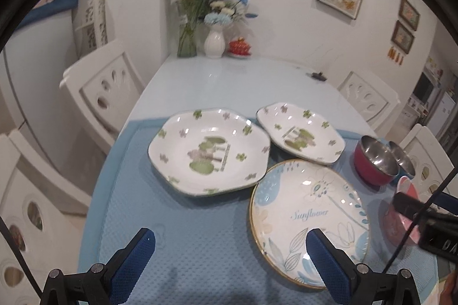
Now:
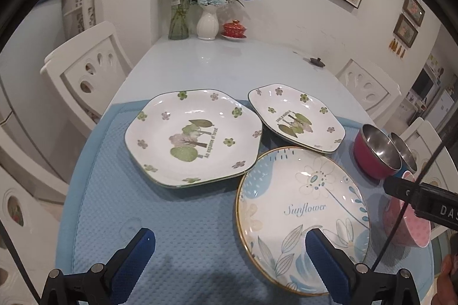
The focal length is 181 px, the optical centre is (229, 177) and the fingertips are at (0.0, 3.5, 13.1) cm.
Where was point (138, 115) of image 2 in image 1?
[159, 132]
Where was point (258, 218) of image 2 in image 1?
[268, 222]
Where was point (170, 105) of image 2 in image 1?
[187, 123]
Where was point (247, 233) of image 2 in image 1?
[260, 235]
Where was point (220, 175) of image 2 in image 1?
[234, 186]
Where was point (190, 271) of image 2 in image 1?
[210, 269]
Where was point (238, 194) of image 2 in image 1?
[251, 201]
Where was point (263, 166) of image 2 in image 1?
[272, 177]
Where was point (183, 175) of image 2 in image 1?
[202, 186]
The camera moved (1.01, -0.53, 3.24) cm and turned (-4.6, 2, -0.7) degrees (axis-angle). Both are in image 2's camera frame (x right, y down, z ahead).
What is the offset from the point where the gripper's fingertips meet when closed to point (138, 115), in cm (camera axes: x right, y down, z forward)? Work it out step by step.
In image 1: (159, 132)
Lens distortion: too large to triangulate
Depth ~ 23.0 cm
Right of the camera ~ -13.2 cm
Down from the camera ~ -9.1 cm
Offset = (right, down, depth) - fingertips = (-13.2, -9.1, 23.0) - (0.0, 3.5, 13.1) = (-13.2, -12.6, 9.9) cm
Between the fingers? no
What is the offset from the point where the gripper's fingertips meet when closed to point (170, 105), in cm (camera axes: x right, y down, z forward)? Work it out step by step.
In image 1: (187, 123)
Lens distortion: too large to triangulate
Depth ~ 26.8 cm
Right of the camera ~ -9.6 cm
Down from the camera ~ -11.8 cm
Offset = (right, down, depth) - fingertips = (-9.6, -11.8, 26.8) - (0.0, 3.5, 13.1) = (-9.6, -15.3, 13.7) cm
Between the fingers? no
